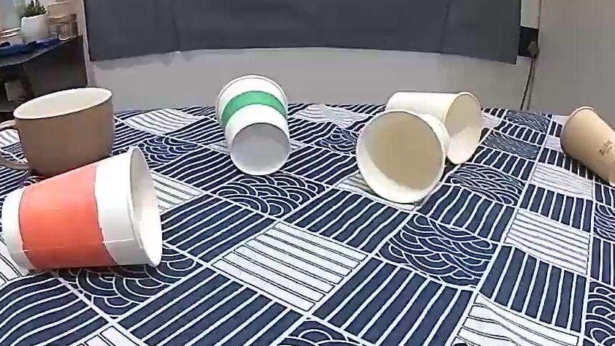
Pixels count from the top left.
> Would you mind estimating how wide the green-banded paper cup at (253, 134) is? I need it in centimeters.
~5.9cm
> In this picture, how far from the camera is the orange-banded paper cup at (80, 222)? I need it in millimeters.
~243mm
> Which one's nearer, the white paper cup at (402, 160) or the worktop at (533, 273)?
the worktop
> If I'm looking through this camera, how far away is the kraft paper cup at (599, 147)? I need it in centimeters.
~39.1cm
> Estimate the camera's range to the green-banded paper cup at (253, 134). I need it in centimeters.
~38.0cm
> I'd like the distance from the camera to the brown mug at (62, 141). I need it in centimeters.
~37.8cm
